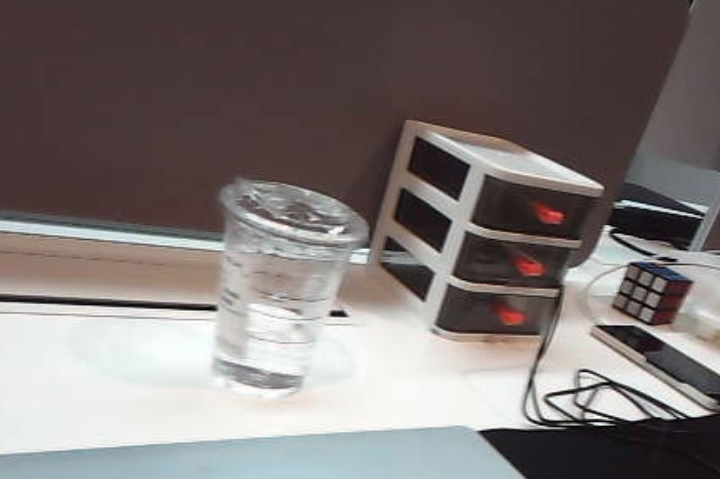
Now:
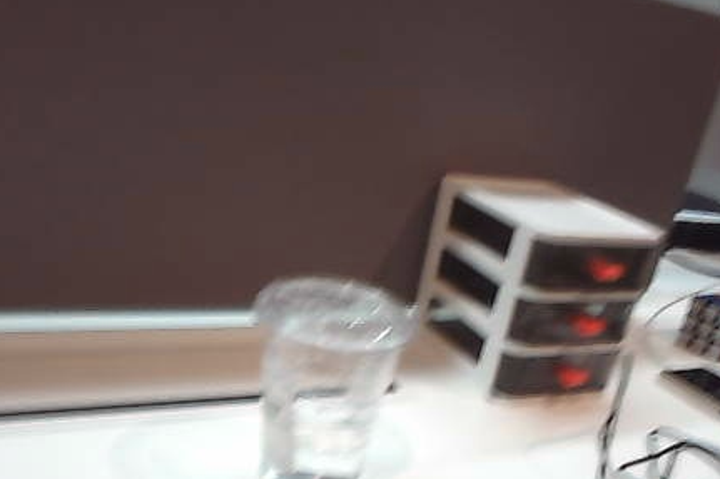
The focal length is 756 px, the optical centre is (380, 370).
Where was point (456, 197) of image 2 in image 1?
[416, 138]
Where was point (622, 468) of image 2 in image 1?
[549, 395]
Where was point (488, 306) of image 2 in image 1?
[439, 242]
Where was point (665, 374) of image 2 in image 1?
[598, 328]
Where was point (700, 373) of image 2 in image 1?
[630, 329]
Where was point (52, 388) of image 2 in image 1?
[15, 279]
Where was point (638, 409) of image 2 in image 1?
[570, 353]
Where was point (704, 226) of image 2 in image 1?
[647, 212]
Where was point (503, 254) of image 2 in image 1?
[456, 191]
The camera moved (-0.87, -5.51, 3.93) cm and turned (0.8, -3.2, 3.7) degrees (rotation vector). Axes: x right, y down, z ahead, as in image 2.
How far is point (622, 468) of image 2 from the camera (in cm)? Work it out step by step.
Same point in image 1: (549, 395)
Lens distortion: small
Without the rotation = (549, 395) rotated by (-0.8, 3.2, -3.7) degrees = (596, 394)
Disparity in y = 394 − 468 = -74 px
Pixels from centre = 394 − 370 = 24 px
Depth = (focal length × move down − pixels from centre × move ahead) ÷ disparity = (756 × (-5.51) − 24 × 3.93) ÷ (-74) = (-4165.56 − 94.32) ÷ (-74) = -4259.88 ÷ (-74) = 57.6 cm
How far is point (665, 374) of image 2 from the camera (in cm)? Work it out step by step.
Same point in image 1: (598, 328)
Lens distortion: small
Without the rotation = (598, 328) rotated by (-0.8, 3.2, -3.7) degrees = (641, 322)
Disparity in y = 322 − 374 = -52 px
Pixels from centre = 322 − 370 = -48 px
Depth = (focal length × move down − pixels from centre × move ahead) ÷ disparity = (756 × (-5.51) − (-48) × 3.93) ÷ (-52) = (-4165.56 − (-188.64)) ÷ (-52) = -3976.92 ÷ (-52) = 76.5 cm
